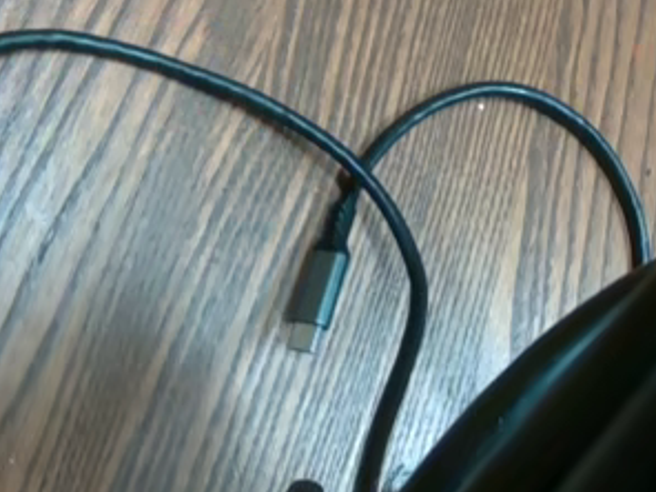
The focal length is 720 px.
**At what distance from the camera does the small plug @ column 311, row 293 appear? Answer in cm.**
19.9

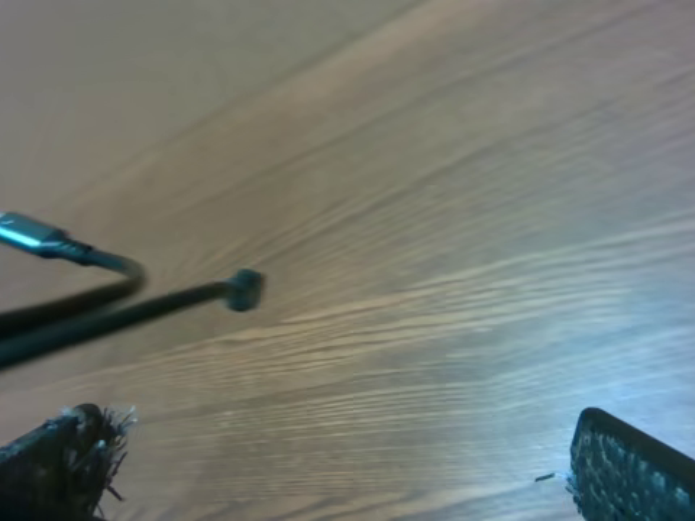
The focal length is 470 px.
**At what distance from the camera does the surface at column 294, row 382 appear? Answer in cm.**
43.7

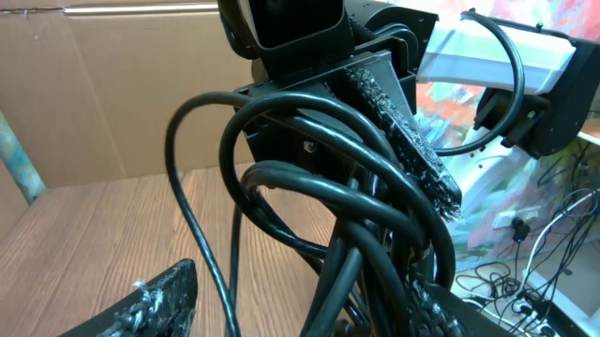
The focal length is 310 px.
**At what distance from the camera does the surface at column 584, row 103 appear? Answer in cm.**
32.6

